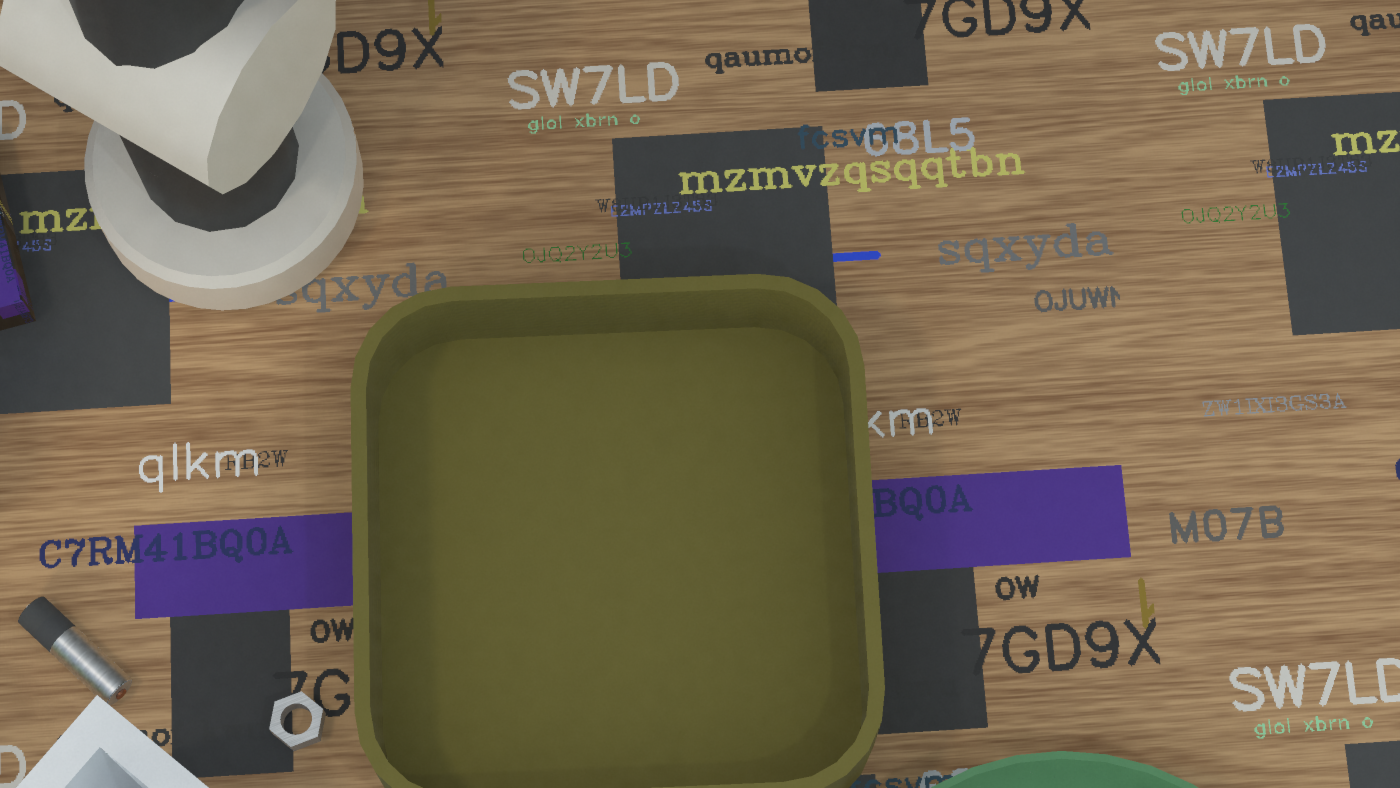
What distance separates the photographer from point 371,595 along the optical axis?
1.169 metres

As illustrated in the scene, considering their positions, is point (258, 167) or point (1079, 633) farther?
point (1079, 633)

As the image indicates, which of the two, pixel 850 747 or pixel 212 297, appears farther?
pixel 212 297

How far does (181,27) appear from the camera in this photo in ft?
3.438

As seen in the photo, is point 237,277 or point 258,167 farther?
point 237,277

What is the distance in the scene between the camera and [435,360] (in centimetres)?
123.7

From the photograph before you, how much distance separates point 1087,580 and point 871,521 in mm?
104

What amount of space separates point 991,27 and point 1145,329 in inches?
5.78

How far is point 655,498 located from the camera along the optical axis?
122.1cm

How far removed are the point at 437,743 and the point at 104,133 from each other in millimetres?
282

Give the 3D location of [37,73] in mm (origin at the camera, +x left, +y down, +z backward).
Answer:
(239, -116, -1095)

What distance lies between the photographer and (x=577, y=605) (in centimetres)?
120.8

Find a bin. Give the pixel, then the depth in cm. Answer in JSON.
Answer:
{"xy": [615, 538], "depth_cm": 121.6}

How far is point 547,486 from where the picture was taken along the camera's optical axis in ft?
4.009

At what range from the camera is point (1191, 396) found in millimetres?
1237

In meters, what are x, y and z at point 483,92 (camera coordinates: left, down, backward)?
(0.091, -0.126, -1.275)

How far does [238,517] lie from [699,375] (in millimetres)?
194

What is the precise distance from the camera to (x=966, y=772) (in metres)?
1.146
